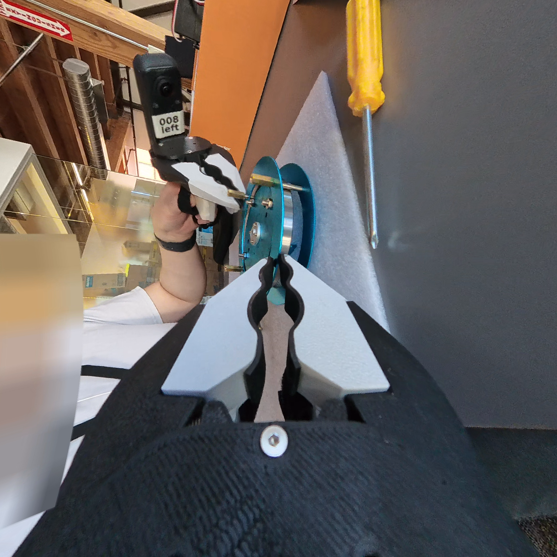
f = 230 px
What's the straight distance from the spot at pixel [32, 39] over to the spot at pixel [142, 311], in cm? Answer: 648.7 centimetres
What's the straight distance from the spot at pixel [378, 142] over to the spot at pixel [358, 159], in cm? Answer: 1.4 centimetres
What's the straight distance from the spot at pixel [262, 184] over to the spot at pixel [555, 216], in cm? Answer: 14.1 centimetres
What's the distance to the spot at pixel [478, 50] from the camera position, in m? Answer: 0.082 metres
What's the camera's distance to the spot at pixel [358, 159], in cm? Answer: 13.4 centimetres
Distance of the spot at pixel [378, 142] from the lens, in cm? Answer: 12.1 centimetres
